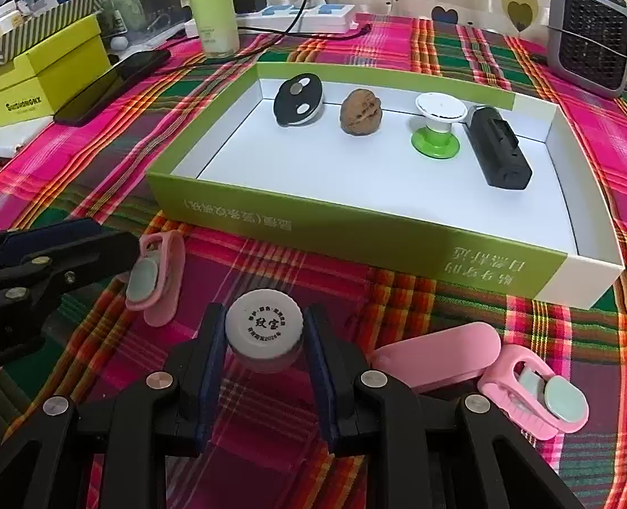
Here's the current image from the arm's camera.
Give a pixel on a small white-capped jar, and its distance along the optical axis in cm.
column 262, row 326, 11.2cm
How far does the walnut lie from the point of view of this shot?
It's about 20.5cm away.
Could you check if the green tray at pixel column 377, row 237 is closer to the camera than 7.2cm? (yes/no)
No
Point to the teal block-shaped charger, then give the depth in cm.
I don't see the teal block-shaped charger anywhere in the frame.
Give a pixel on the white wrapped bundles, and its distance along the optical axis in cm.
I can't tell, because I don't see any white wrapped bundles.
